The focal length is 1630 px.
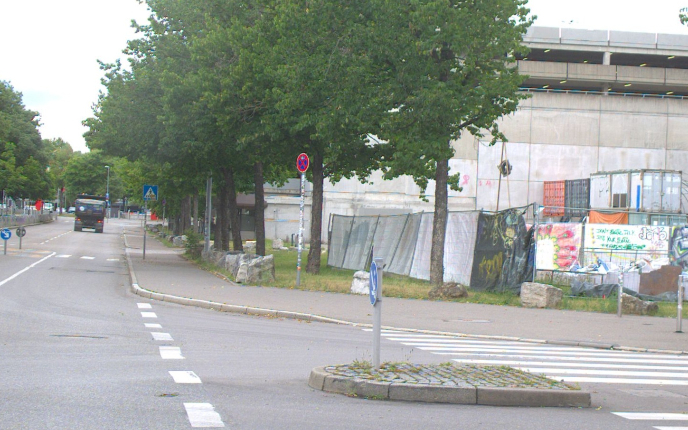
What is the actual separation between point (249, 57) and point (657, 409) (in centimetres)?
3041

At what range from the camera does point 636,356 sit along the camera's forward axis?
21.8m

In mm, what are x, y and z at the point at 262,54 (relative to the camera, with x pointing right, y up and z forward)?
(-2149, 4199, 43009)

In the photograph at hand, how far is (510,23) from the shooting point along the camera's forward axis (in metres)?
38.1

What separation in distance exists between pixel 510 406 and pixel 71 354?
20.5ft

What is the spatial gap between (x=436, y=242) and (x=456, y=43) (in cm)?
885

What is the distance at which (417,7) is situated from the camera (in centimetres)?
3500

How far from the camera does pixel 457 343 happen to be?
2297 centimetres

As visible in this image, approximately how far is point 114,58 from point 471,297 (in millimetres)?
24465

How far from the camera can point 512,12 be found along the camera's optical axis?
34.9m

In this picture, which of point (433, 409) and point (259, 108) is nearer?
point (433, 409)

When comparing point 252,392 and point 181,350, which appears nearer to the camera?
point 252,392

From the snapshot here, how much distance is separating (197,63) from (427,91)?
1613 centimetres

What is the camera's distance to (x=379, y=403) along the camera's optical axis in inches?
557

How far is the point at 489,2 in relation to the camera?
3638 cm

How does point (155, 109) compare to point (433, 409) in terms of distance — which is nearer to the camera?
point (433, 409)

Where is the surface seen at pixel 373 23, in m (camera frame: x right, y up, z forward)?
(0.68, 4.29, 36.67)

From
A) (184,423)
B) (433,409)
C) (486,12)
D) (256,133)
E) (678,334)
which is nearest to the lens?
(184,423)

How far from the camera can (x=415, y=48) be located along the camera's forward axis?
118 feet

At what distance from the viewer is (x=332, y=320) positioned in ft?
88.6

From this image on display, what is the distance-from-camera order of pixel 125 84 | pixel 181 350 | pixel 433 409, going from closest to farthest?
1. pixel 433 409
2. pixel 181 350
3. pixel 125 84

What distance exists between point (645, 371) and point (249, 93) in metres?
25.5

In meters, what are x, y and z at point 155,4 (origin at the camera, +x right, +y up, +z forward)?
(-6.03, 6.70, 52.00)
